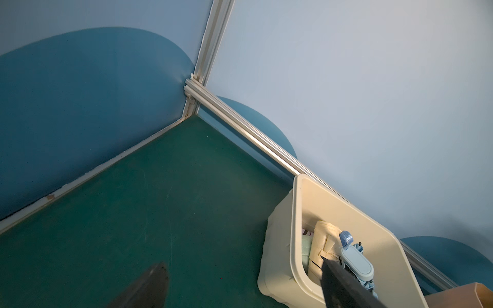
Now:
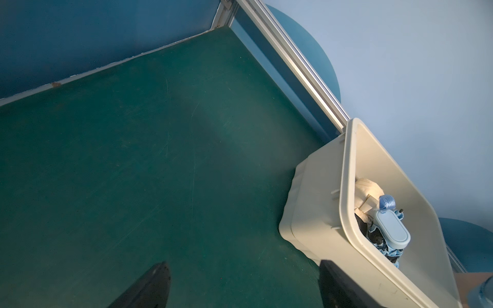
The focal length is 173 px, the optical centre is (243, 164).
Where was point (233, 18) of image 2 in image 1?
[199, 107]
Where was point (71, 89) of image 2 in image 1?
[63, 202]
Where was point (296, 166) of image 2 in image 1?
[268, 218]
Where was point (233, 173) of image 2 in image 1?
[208, 241]
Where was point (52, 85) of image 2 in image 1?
[47, 198]
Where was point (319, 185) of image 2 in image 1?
[281, 238]
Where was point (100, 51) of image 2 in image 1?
[88, 161]
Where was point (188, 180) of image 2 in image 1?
[166, 257]
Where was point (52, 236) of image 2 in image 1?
out of view
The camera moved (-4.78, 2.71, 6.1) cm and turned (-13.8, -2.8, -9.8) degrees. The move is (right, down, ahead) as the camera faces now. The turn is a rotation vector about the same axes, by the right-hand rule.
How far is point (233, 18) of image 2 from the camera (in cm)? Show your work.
In image 1: (199, 107)
Lens distortion: small, but non-square pixels can throw off triangulation
Depth ~ 39.8 cm
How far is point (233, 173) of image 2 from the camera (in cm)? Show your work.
In image 1: (208, 241)
Lens distortion: small, but non-square pixels can throw off triangulation
Depth ~ 28.7 cm
